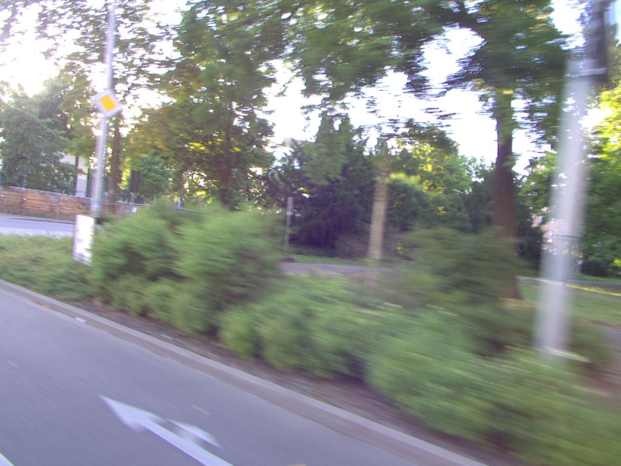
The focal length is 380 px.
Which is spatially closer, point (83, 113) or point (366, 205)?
point (83, 113)

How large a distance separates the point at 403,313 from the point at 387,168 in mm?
2759

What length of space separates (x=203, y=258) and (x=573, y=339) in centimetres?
474

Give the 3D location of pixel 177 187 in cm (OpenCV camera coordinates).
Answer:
(-835, -277, 2469)

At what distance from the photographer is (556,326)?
378 cm

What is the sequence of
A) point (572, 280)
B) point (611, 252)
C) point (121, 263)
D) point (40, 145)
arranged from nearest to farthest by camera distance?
point (572, 280), point (121, 263), point (611, 252), point (40, 145)

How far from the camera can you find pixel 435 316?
14.7 ft

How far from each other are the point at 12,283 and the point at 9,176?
33204 millimetres

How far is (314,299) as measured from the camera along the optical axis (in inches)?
200

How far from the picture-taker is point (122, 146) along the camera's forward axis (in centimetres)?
1207

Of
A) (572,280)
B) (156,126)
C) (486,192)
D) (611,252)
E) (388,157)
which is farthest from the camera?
(486,192)

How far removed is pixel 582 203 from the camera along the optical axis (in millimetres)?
3867

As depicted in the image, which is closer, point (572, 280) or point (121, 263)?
point (572, 280)

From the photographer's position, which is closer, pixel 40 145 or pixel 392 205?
pixel 392 205

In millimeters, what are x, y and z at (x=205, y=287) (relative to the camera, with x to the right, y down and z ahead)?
(-1319, 669, 4877)

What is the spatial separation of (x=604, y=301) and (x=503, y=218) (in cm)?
1070

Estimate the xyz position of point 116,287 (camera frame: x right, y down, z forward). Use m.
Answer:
(-2.94, 0.80, 5.92)

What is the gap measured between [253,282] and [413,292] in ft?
6.82

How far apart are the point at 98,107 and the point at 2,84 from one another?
389 cm

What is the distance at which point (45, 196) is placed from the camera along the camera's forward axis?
33904 mm

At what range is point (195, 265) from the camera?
4759mm

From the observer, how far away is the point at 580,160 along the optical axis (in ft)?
12.4

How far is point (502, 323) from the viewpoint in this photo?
16.7 ft
